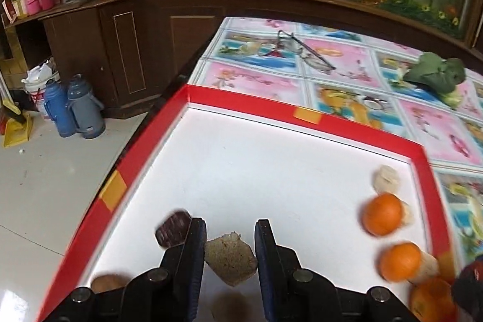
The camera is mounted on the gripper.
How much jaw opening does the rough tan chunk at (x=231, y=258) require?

I'd estimate 2.0 centimetres.

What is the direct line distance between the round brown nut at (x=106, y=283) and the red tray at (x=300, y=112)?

Roughly 20.5 centimetres.

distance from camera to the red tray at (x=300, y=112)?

Maybe 23.0 centimetres.

